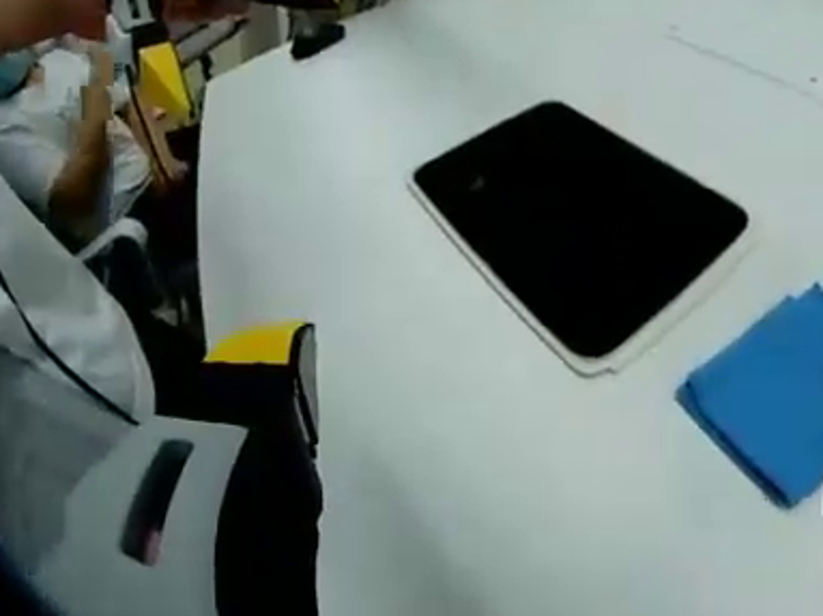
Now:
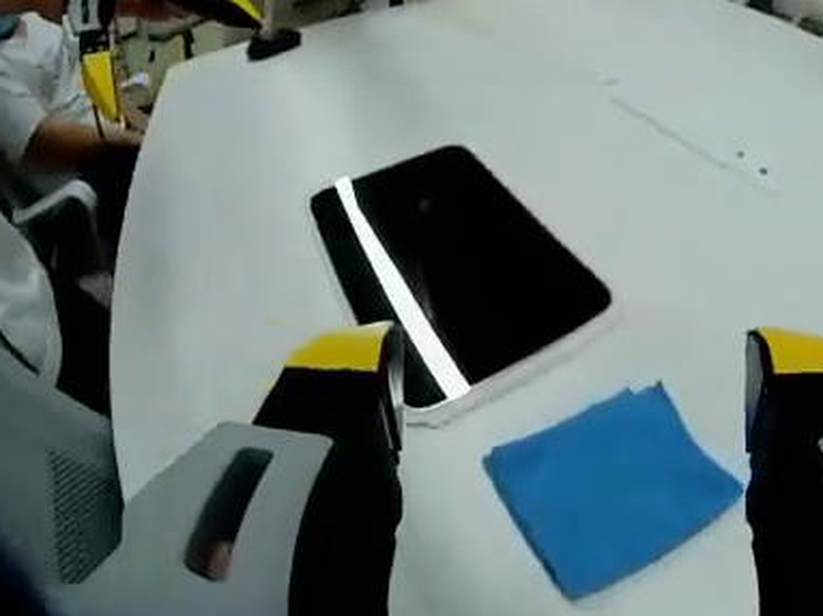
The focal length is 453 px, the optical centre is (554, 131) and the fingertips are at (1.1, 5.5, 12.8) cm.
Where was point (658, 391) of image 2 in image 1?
[816, 292]
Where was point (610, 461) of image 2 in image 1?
[791, 364]
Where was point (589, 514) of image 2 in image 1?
[786, 418]
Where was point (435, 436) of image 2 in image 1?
[616, 382]
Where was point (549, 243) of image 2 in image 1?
[675, 178]
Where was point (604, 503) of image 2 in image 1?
[796, 404]
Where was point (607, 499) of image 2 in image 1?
[797, 400]
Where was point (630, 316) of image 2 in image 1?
[770, 232]
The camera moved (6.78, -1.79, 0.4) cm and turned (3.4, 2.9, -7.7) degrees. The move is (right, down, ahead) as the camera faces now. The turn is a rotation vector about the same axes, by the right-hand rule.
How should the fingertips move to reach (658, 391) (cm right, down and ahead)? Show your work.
Same point in image 1: (816, 292)
Lens distortion: too large to triangulate
Estimated depth ≈ 21.7 cm
Right of the camera ≈ 5.8 cm
Down from the camera ≈ 14.5 cm
Offset = (right, down, depth) - fingertips = (5.8, 14.5, 21.7) - (1.1, 5.5, 12.8) = (4.7, 9.0, 8.9) cm
Is that point where the fingertips would close? no
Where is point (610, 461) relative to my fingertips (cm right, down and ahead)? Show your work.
Same point in image 1: (791, 364)
Lens distortion: too large to triangulate
Estimated depth ≈ 18.5 cm
Right of the camera ≈ 2.8 cm
Down from the camera ≈ 16.9 cm
Offset = (right, down, depth) - fingertips = (2.8, 16.9, 18.5) - (1.1, 5.5, 12.8) = (1.7, 11.4, 5.7) cm
Is that point where the fingertips would close? no
